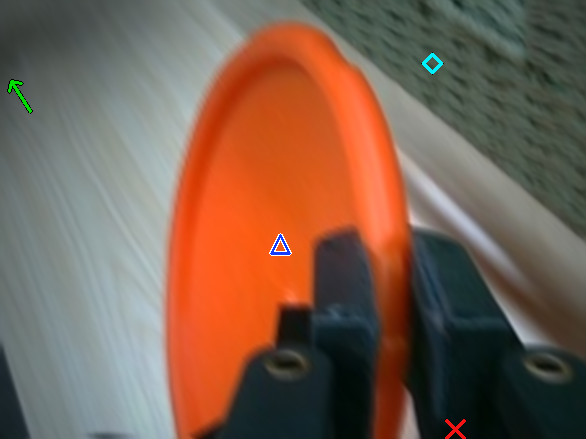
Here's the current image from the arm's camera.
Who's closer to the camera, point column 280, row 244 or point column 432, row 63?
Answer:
For point column 280, row 244 versus point column 432, row 63, closer to the camera is point column 280, row 244.
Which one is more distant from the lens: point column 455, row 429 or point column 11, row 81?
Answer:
Depth comparison of point column 455, row 429 and point column 11, row 81: the farther is point column 11, row 81.
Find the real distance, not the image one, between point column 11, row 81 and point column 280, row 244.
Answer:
The distance from point column 11, row 81 to point column 280, row 244 is 0.315 m.
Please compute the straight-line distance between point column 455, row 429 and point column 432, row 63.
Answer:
The actual distance between point column 455, row 429 and point column 432, row 63 is close to 0.213 m.
